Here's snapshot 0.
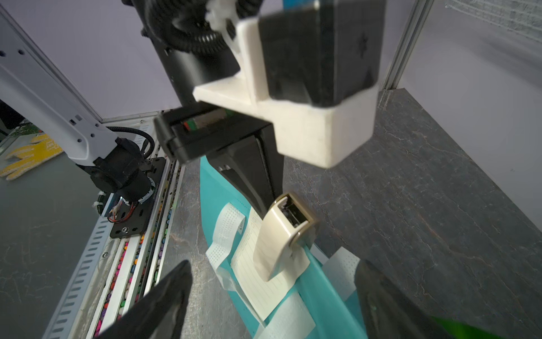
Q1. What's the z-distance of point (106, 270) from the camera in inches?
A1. 14.5 inches

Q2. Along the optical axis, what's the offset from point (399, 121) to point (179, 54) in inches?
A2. -17.2 inches

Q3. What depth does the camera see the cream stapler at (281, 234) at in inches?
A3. 4.9 inches

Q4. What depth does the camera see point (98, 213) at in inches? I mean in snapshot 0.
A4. 17.4 inches

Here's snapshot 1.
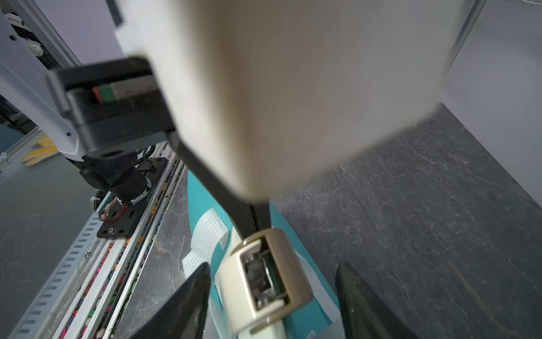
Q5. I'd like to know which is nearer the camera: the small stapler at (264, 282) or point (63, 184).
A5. The small stapler at (264, 282)

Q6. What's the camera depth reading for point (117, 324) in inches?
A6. 11.5 inches

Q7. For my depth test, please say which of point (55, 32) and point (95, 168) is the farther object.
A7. Point (55, 32)

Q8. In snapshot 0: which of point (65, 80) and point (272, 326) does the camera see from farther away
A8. Point (65, 80)

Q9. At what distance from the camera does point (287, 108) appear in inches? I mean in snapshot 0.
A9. 2.4 inches

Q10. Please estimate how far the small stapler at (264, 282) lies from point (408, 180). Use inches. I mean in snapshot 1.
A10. 16.6 inches

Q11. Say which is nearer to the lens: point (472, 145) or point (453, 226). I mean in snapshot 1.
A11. Point (453, 226)

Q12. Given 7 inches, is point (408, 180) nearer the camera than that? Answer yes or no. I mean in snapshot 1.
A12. No

